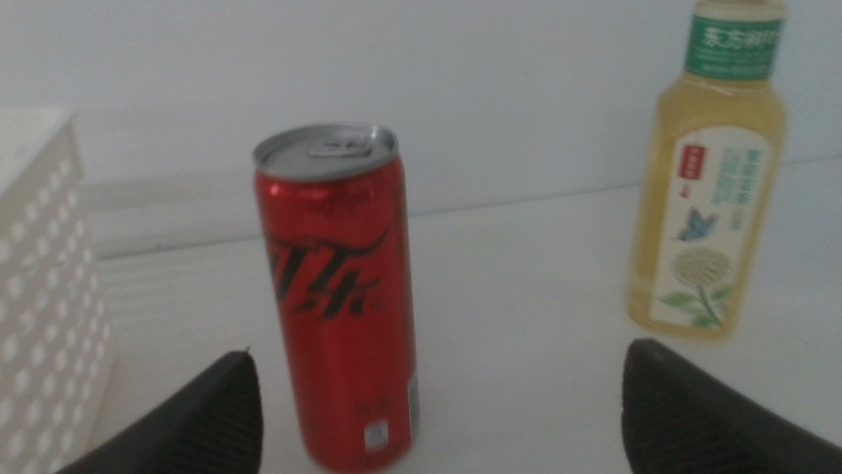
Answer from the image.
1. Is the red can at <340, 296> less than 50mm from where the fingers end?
no
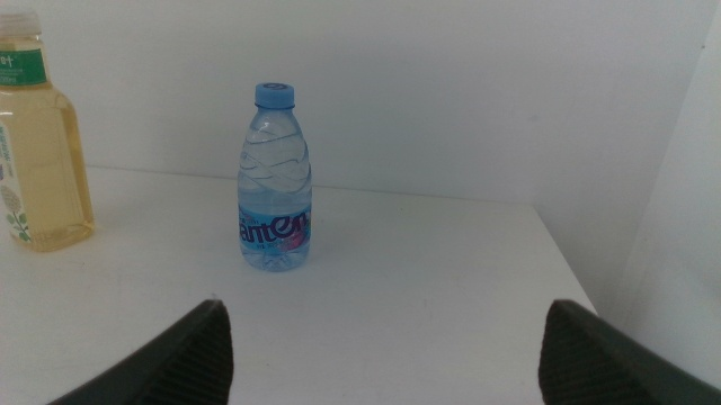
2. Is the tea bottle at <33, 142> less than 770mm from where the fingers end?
yes
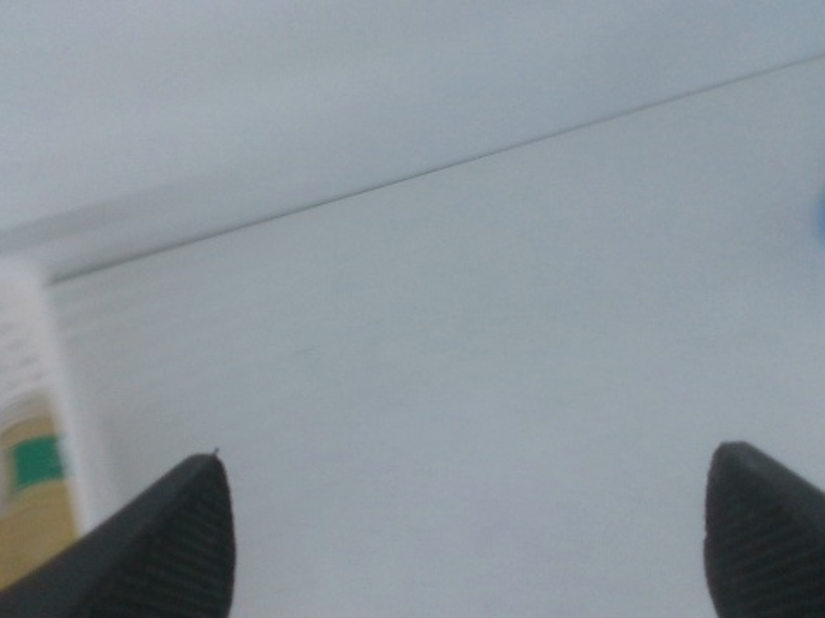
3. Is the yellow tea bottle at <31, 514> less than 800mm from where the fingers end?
yes
